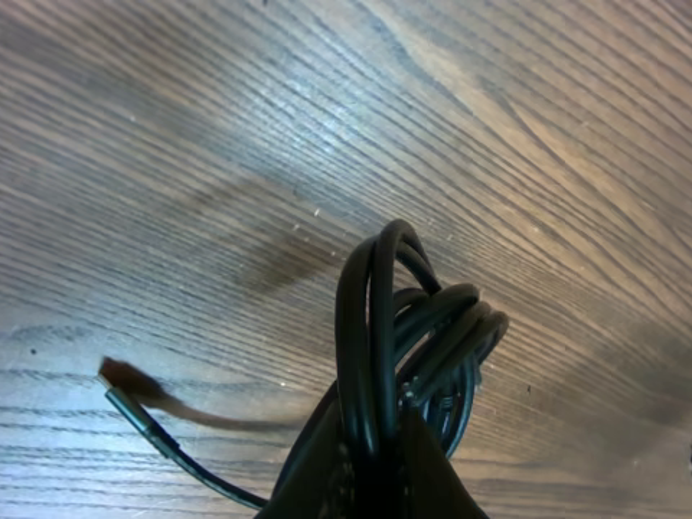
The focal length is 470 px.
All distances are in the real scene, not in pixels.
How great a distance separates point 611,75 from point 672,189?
0.080 m

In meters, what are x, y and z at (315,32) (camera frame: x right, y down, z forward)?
(-0.012, -0.086, 0.178)

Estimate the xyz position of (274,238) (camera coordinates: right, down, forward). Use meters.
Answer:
(-0.029, -0.009, 0.196)

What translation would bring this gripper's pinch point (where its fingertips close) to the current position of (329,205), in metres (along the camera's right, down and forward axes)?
(-0.013, -0.057, 0.104)

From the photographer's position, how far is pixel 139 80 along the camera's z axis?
16.8 cm

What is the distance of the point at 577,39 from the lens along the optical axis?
8.16 inches

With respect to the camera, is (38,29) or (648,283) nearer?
(38,29)

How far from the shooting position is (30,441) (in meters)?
0.193

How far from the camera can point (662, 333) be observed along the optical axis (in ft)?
0.910

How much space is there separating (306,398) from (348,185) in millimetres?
101

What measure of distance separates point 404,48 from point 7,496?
241 mm

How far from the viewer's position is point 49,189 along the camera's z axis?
17.1 cm

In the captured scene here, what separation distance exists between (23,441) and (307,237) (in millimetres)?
137

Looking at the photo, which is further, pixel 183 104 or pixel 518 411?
pixel 518 411

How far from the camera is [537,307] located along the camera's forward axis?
244mm

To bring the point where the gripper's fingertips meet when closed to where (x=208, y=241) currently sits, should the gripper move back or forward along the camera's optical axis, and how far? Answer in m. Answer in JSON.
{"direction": "forward", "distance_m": 0.095}

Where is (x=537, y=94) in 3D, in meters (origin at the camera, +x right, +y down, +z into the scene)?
(0.088, -0.076, 0.209)

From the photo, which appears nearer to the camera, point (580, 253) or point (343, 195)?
point (343, 195)

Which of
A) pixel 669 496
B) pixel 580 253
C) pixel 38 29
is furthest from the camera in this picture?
pixel 669 496

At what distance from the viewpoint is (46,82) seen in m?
0.162

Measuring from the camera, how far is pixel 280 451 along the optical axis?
225 millimetres

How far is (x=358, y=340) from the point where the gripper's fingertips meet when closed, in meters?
0.021

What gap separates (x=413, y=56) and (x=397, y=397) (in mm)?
152

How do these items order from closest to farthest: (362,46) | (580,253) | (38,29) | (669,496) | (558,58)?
(38,29)
(362,46)
(558,58)
(580,253)
(669,496)

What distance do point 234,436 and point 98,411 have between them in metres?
0.056

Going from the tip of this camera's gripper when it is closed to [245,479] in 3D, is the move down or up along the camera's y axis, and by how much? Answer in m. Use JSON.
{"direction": "down", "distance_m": 0.070}

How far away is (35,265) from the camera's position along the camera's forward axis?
0.578 ft
